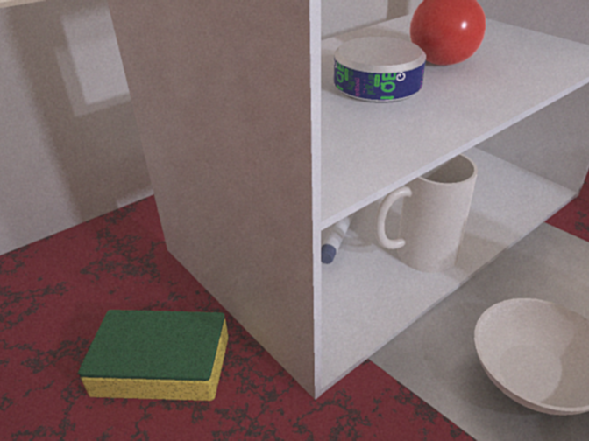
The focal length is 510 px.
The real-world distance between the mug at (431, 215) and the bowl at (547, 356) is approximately 0.166 m.
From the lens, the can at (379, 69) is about 0.443 m away.
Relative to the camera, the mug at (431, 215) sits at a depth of 0.503 m.
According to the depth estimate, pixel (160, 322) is 0.471 m from the camera.
